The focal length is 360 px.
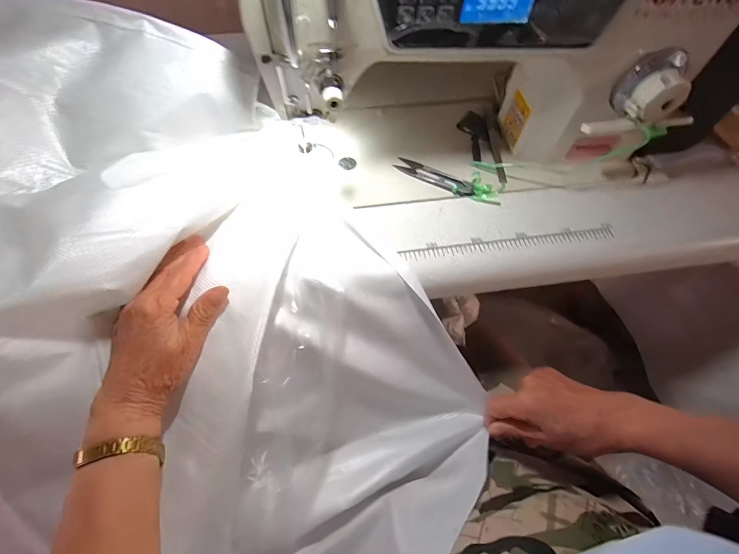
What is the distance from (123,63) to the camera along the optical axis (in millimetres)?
323

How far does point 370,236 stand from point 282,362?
155mm

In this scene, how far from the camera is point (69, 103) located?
1.036ft

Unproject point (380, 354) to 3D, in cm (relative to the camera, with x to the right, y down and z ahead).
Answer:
(1.2, 8.3, 38.0)

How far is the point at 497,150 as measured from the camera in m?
0.440

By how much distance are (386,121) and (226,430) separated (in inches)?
15.96

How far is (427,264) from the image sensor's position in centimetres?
36.5

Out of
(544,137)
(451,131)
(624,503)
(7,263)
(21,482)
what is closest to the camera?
(7,263)

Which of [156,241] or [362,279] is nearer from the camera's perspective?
[156,241]

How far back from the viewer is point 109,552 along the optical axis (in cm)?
21.2

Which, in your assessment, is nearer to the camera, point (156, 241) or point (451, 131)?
point (156, 241)

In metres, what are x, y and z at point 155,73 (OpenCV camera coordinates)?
(-0.197, -0.188, 0.328)

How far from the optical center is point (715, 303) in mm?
562

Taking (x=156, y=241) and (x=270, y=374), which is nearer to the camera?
(x=156, y=241)

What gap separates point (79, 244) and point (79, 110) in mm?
140

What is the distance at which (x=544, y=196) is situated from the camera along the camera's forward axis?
0.406 m

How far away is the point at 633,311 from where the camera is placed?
26.00 inches

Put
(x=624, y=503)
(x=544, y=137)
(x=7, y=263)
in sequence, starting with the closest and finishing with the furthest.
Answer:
1. (x=7, y=263)
2. (x=624, y=503)
3. (x=544, y=137)

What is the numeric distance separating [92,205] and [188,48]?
0.174m

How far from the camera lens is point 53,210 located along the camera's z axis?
0.896 feet

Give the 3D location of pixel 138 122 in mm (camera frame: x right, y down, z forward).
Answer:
(-215, -144, 330)

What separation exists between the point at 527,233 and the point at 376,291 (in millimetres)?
177

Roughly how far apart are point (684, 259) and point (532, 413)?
24.2cm
